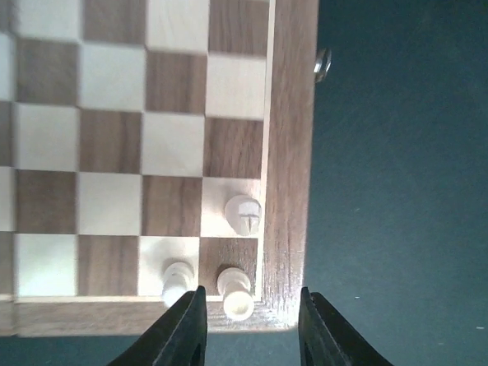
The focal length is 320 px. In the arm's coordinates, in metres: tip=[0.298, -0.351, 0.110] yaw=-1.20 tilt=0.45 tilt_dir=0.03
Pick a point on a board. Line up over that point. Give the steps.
Board: at (129, 104)
Going straight down, the gripper lands at: (232, 257)
Offset right in the picture ≈ -0.051 m
Offset up in the picture ≈ 0.077 m
Picture right, in the arm's axes = (cos(yaw), sin(yaw)) = (cos(-1.20), sin(-1.20)) = (0.362, -0.932)
Picture up, in the arm's axes = (-sin(yaw), cos(yaw)) = (0.932, 0.362)
Move = offset right * picture right + offset up * picture up = -0.051 * (0.362, -0.932) + 0.077 * (0.932, 0.362) = (0.053, 0.075) m
Goal = tip + move = (0.298, -0.351) + (0.053, 0.075) = (0.351, -0.276) m
Length of the move = sqrt(0.053^2 + 0.075^2) = 0.092 m
Lined up before moving (within 0.02 m)? 0.092 >= 0.02, so no
